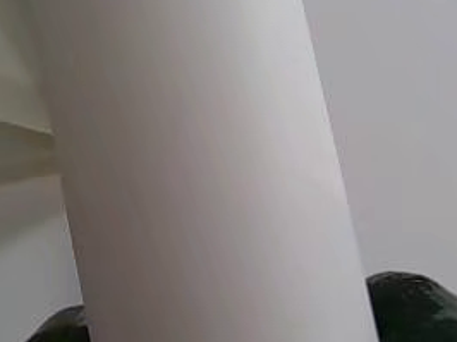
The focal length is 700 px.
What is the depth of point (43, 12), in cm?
7.4
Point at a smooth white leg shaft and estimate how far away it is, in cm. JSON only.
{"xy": [229, 315], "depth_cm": 6.6}
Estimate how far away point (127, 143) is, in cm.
6.8
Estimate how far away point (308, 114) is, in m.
0.073
